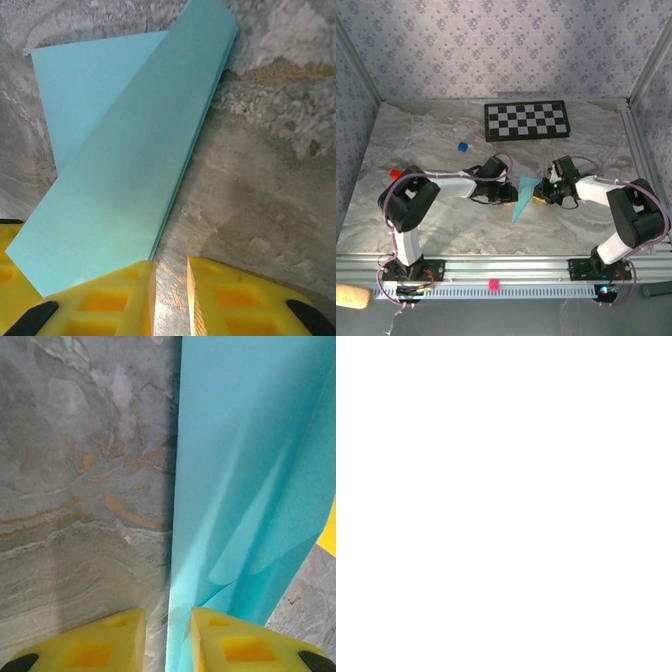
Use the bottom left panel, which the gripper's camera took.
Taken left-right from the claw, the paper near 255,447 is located 32 mm right.
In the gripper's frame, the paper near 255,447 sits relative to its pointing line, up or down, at 48 mm up.
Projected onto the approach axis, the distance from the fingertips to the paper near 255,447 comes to 36 mm.
